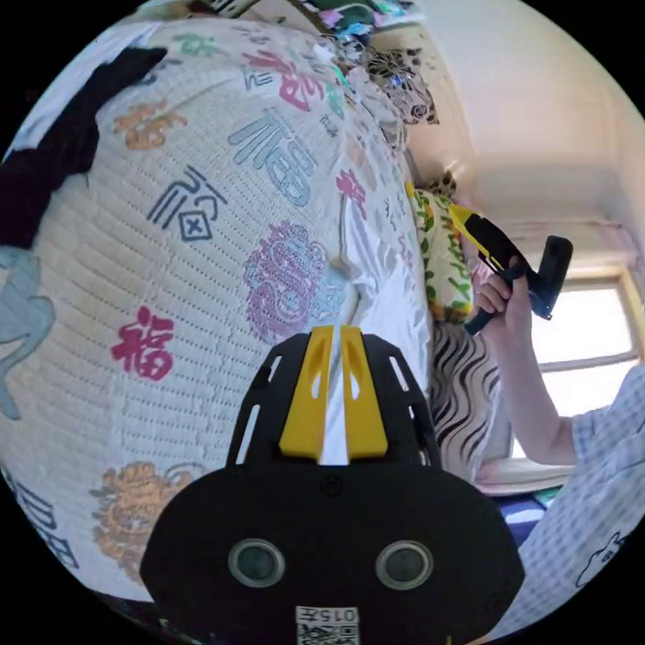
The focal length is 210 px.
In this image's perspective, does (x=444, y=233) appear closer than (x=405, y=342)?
No

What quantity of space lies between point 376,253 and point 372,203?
0.16 metres

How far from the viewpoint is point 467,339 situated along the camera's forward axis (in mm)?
1002

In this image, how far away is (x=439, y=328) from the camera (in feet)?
3.99

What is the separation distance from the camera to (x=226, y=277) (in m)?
0.18

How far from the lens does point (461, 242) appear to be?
1.14m

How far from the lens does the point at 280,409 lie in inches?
2.91

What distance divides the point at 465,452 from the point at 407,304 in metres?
0.77

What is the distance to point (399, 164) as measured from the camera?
98.5 cm

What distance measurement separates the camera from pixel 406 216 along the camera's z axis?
2.926ft

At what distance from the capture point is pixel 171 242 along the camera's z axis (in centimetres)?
13.8

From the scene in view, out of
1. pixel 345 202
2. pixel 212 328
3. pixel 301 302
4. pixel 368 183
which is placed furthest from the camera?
pixel 368 183

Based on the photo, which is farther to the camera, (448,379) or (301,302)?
(448,379)

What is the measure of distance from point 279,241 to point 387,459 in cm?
24.1

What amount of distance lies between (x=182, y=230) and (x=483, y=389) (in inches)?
48.06

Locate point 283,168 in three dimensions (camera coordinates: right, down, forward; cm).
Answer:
(-5.9, -21.7, 24.6)

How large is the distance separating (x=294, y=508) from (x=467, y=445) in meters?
1.09

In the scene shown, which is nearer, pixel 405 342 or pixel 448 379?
pixel 405 342

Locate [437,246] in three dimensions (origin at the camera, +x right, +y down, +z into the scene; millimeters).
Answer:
(692, -467, 1099)

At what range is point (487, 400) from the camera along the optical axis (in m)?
0.81

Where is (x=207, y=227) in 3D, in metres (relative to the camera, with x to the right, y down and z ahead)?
(-0.106, -0.086, 0.164)

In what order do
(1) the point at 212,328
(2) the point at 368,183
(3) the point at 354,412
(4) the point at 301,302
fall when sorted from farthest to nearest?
(2) the point at 368,183 > (4) the point at 301,302 > (1) the point at 212,328 > (3) the point at 354,412

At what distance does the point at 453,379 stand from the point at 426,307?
416 mm
